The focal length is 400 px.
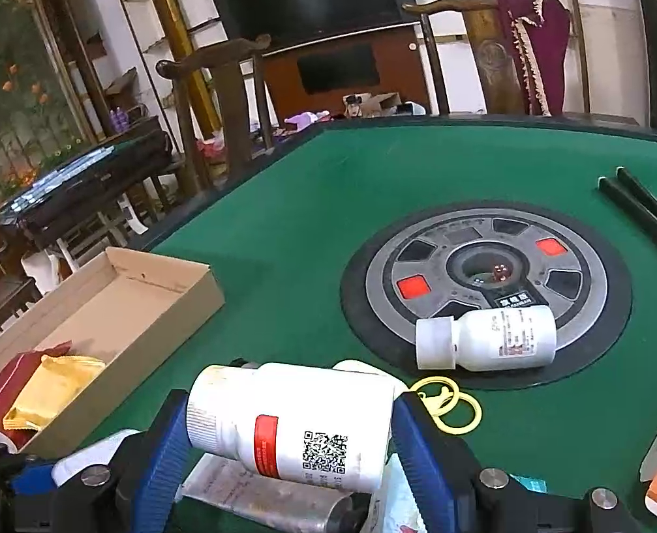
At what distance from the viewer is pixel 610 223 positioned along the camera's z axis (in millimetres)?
304

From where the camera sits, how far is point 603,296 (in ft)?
0.775

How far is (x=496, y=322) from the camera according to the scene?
20.0 centimetres

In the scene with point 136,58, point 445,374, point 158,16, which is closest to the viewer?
point 445,374

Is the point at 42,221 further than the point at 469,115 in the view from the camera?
Yes

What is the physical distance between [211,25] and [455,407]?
294.8cm

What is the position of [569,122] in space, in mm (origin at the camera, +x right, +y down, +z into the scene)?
(387, -232, 525)

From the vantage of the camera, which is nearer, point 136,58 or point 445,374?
point 445,374

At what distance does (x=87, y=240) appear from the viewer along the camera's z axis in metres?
1.774

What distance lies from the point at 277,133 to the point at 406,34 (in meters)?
1.106

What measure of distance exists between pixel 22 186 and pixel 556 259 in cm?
331.7

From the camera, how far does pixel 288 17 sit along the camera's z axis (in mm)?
2094

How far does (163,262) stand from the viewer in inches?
14.16

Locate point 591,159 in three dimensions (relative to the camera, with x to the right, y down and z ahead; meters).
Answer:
(0.339, -0.141, 0.421)

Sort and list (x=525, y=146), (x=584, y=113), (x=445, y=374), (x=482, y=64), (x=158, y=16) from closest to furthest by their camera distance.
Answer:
(x=445, y=374), (x=525, y=146), (x=482, y=64), (x=584, y=113), (x=158, y=16)

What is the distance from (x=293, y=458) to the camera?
0.300 feet

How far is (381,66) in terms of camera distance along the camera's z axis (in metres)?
2.156

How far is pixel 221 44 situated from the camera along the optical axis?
80.9cm

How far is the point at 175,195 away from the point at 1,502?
293.3 cm

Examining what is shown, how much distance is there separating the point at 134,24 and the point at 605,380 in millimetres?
3461

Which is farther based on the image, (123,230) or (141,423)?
(123,230)

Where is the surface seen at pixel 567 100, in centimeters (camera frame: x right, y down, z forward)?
(128.6, -89.5, 173.0)

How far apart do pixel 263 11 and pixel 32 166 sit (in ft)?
6.837
